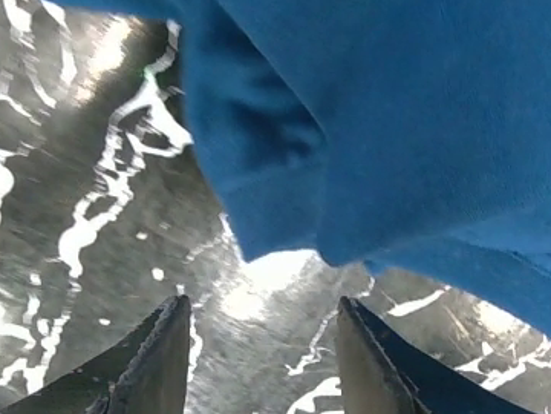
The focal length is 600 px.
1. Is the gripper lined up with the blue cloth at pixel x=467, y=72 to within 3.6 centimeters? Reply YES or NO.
NO
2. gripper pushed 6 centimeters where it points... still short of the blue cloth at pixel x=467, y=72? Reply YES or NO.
NO
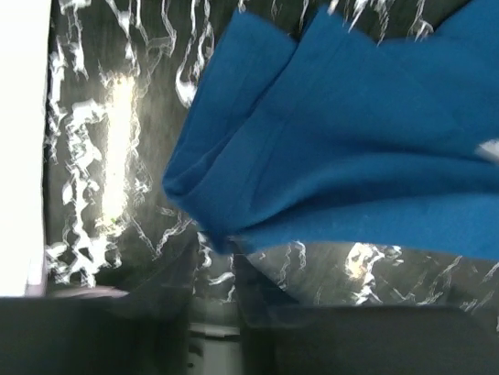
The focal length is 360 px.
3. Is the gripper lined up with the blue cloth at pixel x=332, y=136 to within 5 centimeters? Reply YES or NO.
NO
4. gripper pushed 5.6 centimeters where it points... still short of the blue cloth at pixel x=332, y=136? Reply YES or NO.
YES
